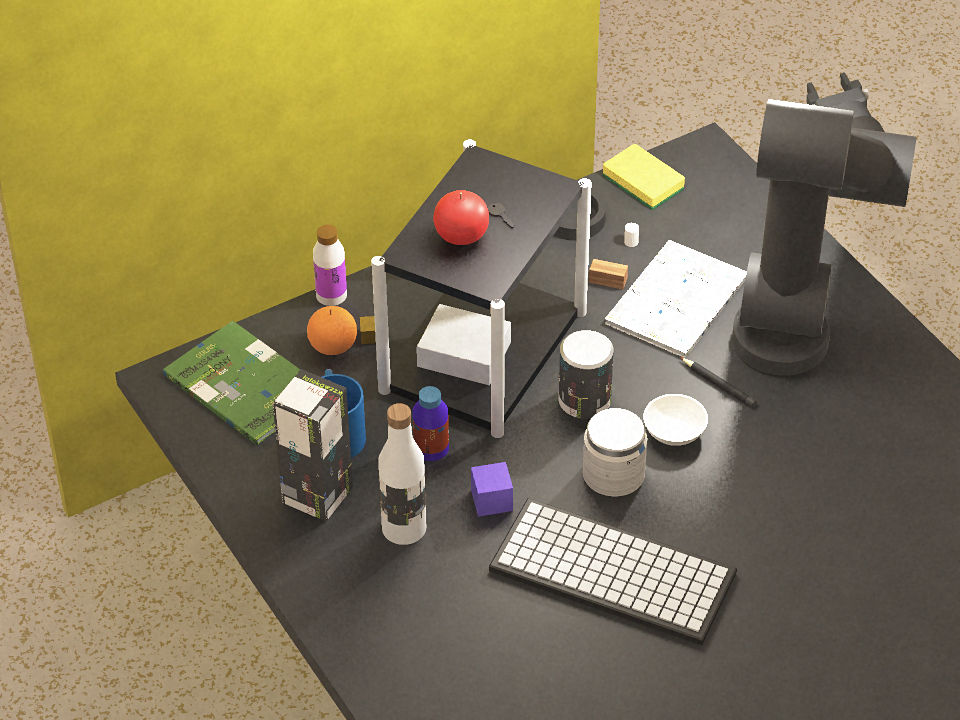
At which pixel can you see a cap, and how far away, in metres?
(631, 234), 3.580 metres

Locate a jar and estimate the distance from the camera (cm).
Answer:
(614, 452), 319.2 cm

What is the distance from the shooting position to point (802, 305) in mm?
3336

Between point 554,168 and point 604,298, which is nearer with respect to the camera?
point 604,298

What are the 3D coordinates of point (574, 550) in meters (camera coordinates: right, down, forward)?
(0.125, 0.253, 3.174)

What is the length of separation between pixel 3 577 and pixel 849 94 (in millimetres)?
1615

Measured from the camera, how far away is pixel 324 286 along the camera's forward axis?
3488 mm

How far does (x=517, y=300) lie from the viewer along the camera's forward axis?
349.7 centimetres

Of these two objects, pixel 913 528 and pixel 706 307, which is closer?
pixel 913 528

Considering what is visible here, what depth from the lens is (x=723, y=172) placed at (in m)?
3.712

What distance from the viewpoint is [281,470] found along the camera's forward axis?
320.3 cm

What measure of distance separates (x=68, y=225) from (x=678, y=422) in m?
1.015

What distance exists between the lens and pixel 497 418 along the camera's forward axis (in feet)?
10.843

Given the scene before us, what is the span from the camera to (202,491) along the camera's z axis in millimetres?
3270

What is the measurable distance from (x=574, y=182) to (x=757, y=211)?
0.443 metres

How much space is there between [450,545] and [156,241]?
2.904 ft

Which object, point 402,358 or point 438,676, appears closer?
point 438,676

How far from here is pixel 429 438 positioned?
327.2cm

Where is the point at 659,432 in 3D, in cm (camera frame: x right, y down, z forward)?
(25.0, 10.1, 333.5)
